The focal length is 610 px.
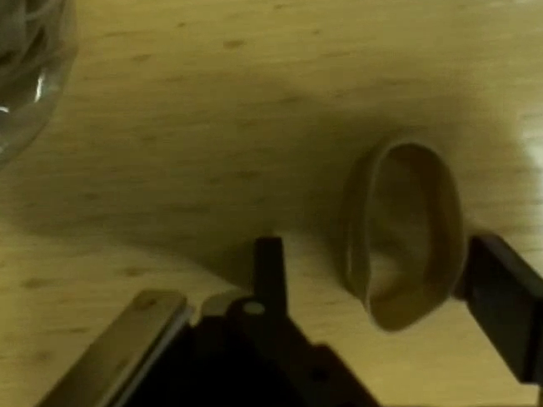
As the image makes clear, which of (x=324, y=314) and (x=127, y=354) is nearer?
(x=127, y=354)

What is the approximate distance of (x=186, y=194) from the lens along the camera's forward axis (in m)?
0.165

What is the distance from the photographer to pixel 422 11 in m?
0.147

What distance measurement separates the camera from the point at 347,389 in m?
0.091

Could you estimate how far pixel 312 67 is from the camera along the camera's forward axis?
0.501 feet

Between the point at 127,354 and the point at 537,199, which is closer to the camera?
the point at 127,354

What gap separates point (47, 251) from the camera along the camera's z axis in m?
0.173

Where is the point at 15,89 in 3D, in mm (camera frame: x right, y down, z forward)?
(-62, -28, 150)

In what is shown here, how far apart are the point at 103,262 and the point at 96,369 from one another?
75 millimetres

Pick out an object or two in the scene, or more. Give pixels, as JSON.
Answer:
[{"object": "tan rubber band", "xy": [441, 227]}]

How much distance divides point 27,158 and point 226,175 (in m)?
0.054

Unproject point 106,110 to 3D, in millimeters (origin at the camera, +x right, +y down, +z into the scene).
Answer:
(-43, -24, 160)

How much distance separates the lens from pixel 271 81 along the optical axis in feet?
0.507

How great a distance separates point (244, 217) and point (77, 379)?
0.248ft

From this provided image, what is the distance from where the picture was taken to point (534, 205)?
0.522ft

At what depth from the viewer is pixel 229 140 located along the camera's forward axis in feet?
0.525

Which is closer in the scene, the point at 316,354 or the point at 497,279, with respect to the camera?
the point at 316,354

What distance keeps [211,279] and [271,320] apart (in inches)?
2.40
